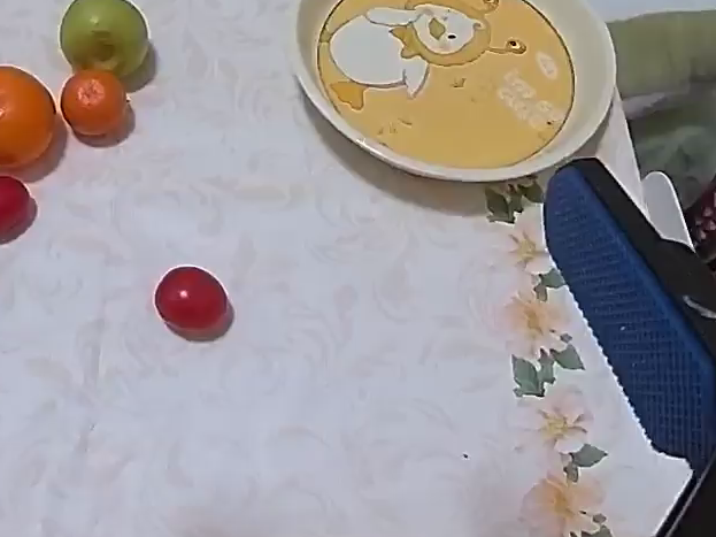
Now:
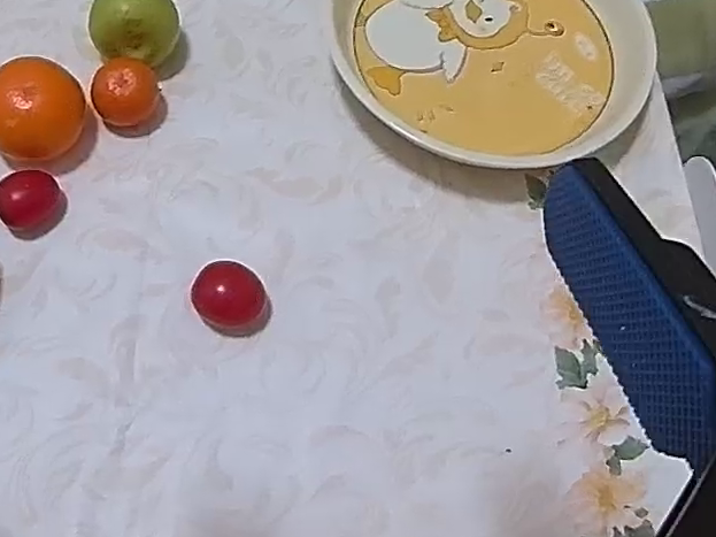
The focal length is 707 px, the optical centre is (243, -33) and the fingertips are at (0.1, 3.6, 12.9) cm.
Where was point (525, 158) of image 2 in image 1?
[485, 171]
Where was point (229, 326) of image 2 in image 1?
[192, 330]
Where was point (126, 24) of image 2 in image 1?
[96, 36]
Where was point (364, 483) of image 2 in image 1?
[323, 484]
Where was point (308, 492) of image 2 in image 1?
[266, 492]
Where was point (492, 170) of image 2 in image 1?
[451, 183]
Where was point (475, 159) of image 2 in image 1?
[434, 171]
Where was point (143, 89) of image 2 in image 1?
[111, 99]
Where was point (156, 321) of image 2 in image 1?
[120, 323]
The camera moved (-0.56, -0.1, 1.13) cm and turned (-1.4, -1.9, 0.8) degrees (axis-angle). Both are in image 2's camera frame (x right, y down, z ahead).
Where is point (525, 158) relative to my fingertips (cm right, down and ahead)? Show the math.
Match in image 1: (485, 171)
Lens distortion: too large to triangulate
Depth by eye ≈ 31.3 cm
Right of the camera ≈ 13.7 cm
Down from the camera ≈ 9.2 cm
From the fingertips = (right, down, depth) − fingertips = (13.7, 9.2, 31.3) − (0.1, 3.6, 12.9) = (13.6, 5.6, 18.4) cm
Between the fingers? no
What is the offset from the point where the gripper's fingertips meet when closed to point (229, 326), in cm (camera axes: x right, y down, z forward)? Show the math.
Match in image 1: (192, 330)
Lens distortion: too large to triangulate
Depth by eye ≈ 29.0 cm
Right of the camera ≈ -0.6 cm
Down from the camera ≈ 16.2 cm
From the fingertips = (right, down, depth) − fingertips = (-0.6, 16.2, 29.0) − (0.1, 3.6, 12.9) = (-0.7, 12.6, 16.1) cm
Between the fingers? no
